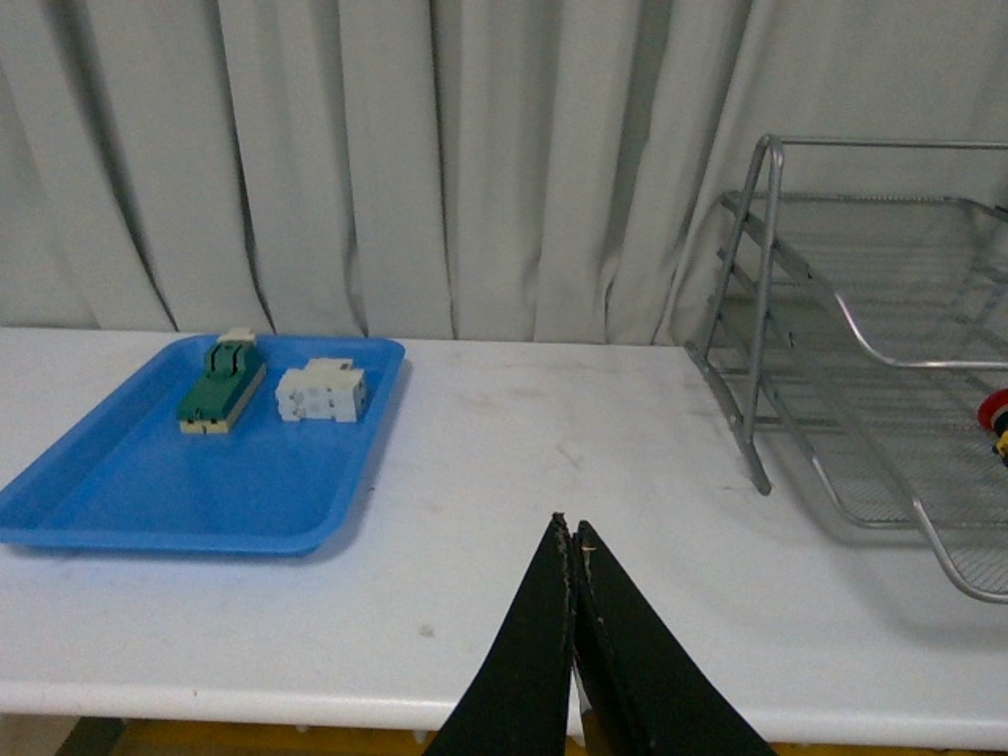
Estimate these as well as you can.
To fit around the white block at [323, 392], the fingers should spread nine centimetres.
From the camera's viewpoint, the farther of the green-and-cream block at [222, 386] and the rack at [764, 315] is the green-and-cream block.
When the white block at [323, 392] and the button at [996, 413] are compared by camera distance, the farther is the white block.
